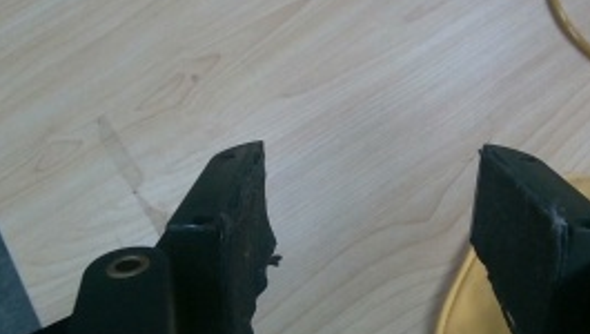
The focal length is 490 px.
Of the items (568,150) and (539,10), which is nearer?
(568,150)

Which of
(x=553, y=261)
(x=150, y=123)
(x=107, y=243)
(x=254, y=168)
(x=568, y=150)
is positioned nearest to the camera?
(x=553, y=261)

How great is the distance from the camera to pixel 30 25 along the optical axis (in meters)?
0.340

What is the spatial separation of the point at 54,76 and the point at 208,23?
105 millimetres

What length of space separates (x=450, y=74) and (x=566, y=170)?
8.4cm

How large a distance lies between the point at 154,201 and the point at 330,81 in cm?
12.4

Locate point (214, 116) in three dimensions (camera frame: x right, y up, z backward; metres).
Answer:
(-0.047, 0.030, -0.295)

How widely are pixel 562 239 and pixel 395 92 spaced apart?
0.722 ft

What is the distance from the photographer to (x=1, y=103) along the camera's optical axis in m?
0.320

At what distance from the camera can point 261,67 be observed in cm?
30.2

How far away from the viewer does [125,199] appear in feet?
0.931

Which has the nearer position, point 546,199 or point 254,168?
point 546,199

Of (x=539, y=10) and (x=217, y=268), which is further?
(x=539, y=10)

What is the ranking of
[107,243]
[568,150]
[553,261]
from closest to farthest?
[553,261]
[568,150]
[107,243]

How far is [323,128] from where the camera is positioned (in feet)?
0.923

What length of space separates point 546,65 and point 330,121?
0.132 metres

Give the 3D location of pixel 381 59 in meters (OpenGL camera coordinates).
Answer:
(0.053, 0.066, -0.292)

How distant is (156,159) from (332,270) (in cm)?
12.3

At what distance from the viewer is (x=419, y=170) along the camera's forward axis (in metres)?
0.264

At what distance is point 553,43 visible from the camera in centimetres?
27.9

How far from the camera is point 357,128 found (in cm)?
27.8

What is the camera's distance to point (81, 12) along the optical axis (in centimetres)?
33.8

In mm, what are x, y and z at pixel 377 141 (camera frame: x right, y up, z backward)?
(47, 15, -273)
